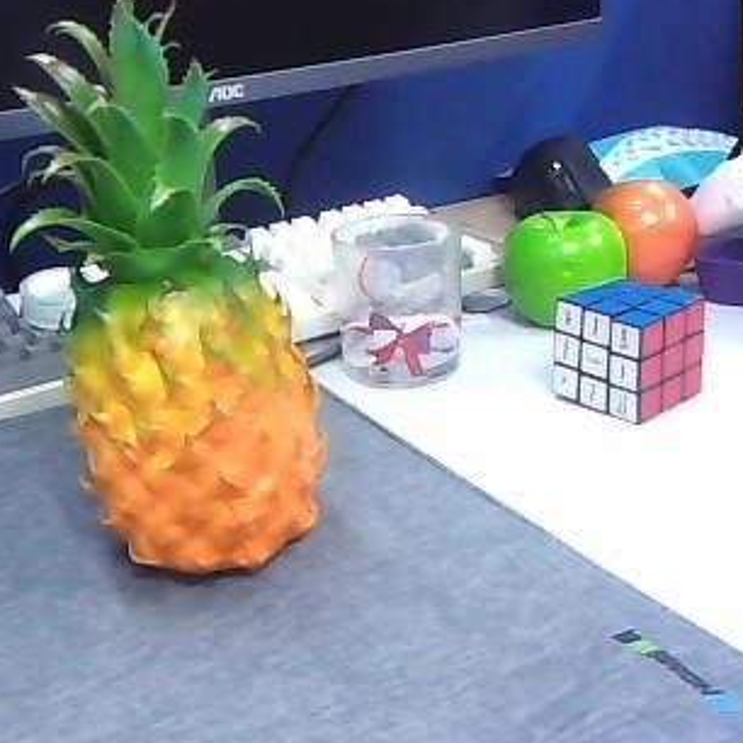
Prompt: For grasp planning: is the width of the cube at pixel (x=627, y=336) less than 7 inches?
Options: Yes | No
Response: Yes

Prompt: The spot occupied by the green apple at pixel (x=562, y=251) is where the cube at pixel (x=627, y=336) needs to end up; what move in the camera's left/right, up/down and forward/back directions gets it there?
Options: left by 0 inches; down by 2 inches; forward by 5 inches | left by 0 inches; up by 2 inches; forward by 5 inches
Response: left by 0 inches; up by 2 inches; forward by 5 inches

